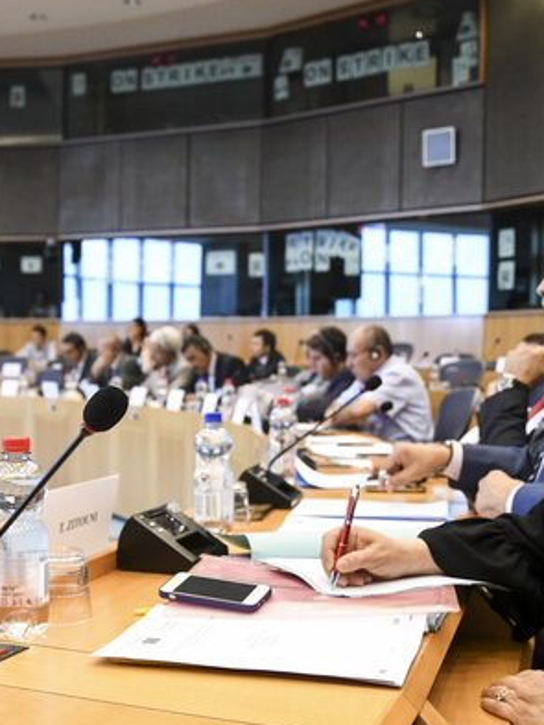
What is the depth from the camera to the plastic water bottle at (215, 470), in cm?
218.4
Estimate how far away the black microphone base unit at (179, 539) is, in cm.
166.6
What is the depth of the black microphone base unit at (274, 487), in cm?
236.1
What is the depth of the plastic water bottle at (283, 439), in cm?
338.1
